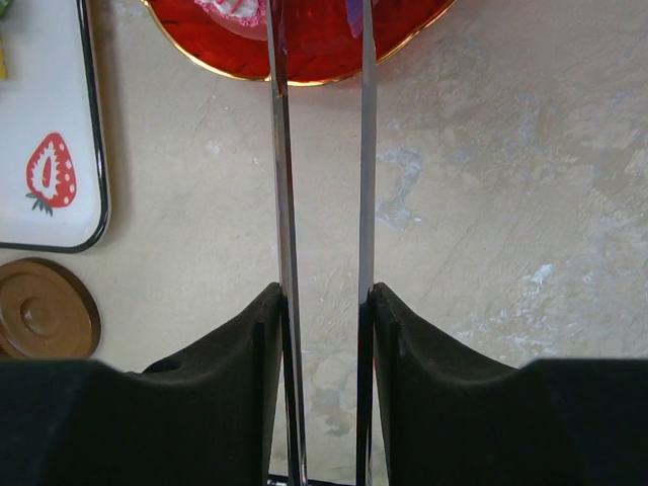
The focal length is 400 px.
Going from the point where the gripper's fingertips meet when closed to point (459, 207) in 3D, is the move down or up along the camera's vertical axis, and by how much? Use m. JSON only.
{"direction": "up", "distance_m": 0.044}

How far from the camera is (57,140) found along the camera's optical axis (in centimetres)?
30.9

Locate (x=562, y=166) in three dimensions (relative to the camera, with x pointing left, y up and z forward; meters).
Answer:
(-0.150, 0.053, 0.255)

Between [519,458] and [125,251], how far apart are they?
0.348 metres

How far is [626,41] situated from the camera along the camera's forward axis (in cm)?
23.2

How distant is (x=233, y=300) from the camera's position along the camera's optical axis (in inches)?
12.73

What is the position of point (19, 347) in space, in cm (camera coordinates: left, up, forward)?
(28.8, -9.2, 36.3)

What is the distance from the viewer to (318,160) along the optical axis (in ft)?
0.924

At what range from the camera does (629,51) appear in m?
0.233

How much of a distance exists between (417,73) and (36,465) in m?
0.272

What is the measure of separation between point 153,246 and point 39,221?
102 mm

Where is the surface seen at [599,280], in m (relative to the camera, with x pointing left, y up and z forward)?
(-0.185, -0.022, 0.270)

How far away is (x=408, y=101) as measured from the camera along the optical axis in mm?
261

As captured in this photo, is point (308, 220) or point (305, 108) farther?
point (308, 220)

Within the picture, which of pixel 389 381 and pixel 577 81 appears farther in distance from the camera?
pixel 577 81

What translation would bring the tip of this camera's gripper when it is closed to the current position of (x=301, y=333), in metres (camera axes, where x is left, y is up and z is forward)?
(0.022, -0.052, 0.167)

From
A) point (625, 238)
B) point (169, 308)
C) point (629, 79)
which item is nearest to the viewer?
point (629, 79)

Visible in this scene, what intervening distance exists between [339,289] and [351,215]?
58mm

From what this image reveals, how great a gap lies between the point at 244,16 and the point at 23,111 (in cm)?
21.0

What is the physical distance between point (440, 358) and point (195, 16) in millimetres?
271

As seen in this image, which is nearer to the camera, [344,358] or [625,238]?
[625,238]

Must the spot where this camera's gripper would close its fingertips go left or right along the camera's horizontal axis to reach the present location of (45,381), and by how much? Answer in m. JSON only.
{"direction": "left", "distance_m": 0.023}

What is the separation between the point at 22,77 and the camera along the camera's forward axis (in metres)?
0.300

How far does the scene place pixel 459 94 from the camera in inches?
10.03

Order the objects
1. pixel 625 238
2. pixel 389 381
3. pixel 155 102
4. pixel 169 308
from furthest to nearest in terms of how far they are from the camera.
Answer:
pixel 169 308 > pixel 155 102 > pixel 625 238 > pixel 389 381

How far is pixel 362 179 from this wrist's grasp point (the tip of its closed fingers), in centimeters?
14.7

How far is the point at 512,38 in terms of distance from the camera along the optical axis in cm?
24.1
